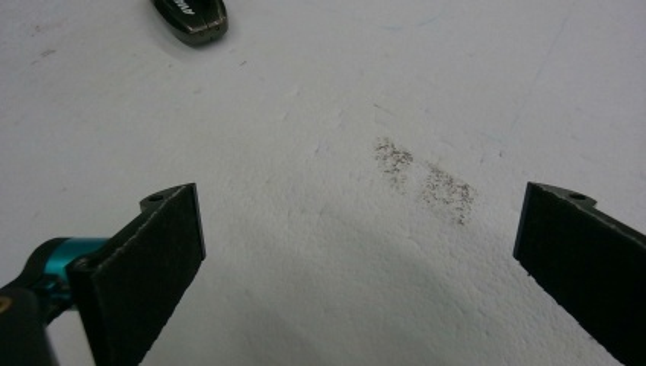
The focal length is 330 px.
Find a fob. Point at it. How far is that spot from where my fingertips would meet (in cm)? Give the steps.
Where the fingertips would meet: at (348, 201), depth ≈ 11.2 cm
Fob: at (189, 17), depth ≈ 19.7 cm
Ahead = object depth - fingertip depth = 19.7 - 11.2 = 8.5 cm
Right of the fingertips ≈ -8.9 cm
Down from the fingertips ≈ -10.5 cm
Total distance = √(ahead² + right² + down²) = √(8.5² + (-8.9)² + (-10.5)²) = 16.2 cm
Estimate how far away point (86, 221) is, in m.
0.141
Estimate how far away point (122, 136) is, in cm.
16.7
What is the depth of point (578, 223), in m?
0.072
